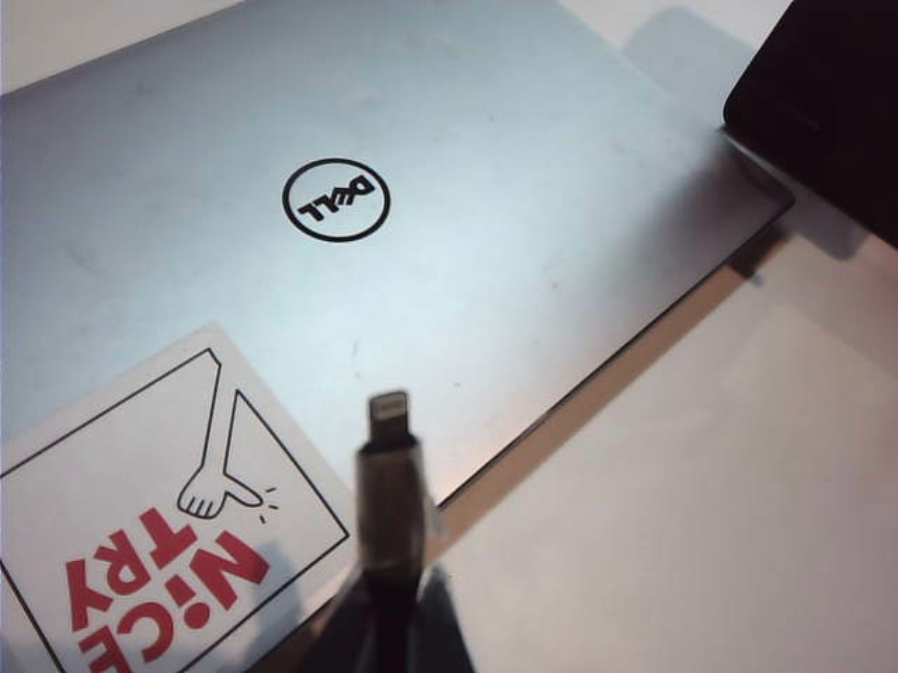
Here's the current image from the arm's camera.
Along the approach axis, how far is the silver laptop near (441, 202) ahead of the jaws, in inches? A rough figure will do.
7in along the approach axis.
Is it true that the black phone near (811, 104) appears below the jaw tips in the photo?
No.
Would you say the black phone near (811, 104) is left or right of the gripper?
Going by the photo, right.
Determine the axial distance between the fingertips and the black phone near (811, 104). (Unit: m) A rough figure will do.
0.22m more.
